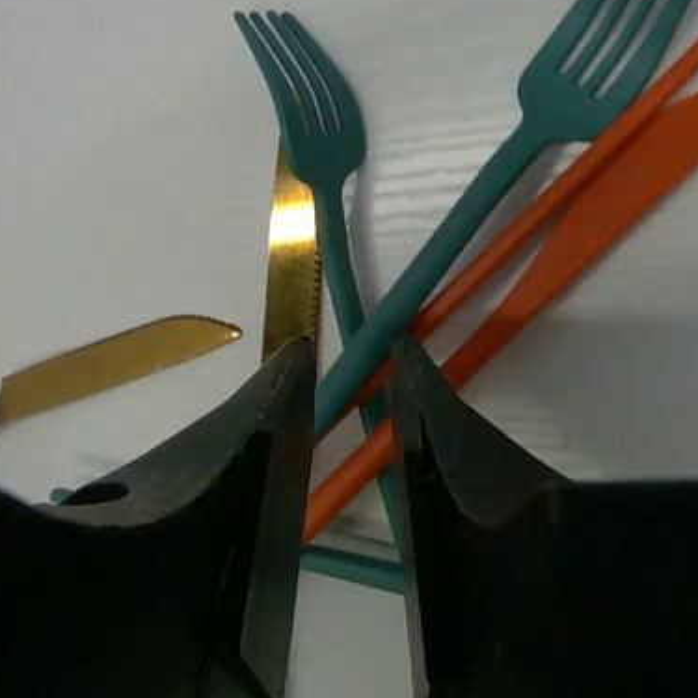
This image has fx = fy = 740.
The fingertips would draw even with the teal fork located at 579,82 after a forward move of 5 cm.
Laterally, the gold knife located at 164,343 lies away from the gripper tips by 6 cm left.
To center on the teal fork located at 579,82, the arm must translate right.
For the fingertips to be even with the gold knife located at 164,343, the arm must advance 4 cm.
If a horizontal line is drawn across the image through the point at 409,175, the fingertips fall below it.
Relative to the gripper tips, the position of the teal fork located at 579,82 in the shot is higher.
